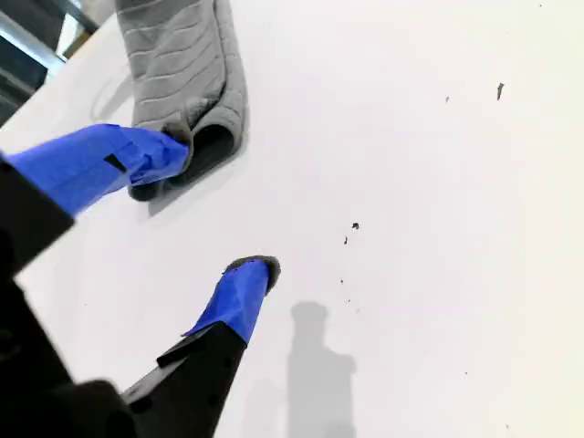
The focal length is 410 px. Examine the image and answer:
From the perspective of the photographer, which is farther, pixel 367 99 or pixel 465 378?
pixel 367 99

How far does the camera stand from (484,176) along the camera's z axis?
0.505ft

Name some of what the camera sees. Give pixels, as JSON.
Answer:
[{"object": "towel", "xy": [187, 109]}]

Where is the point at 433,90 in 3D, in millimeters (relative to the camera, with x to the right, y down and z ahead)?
(61, -56, 182)

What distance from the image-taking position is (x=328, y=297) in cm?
17.3

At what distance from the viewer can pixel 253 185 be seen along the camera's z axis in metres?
0.225

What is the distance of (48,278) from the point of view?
0.302 metres

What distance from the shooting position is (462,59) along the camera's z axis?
0.182 meters

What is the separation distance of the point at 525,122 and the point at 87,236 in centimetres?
28.2

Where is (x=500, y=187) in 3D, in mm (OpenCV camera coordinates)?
(74, -11, 149)

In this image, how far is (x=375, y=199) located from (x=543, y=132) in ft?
0.215

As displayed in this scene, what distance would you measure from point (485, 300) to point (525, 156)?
0.177ft

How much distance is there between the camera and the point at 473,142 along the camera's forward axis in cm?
16.1

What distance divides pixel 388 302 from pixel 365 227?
0.034 metres

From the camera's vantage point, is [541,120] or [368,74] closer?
[541,120]

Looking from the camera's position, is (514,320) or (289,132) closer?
(514,320)

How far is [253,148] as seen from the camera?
0.238m

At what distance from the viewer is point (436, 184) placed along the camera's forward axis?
0.164 meters
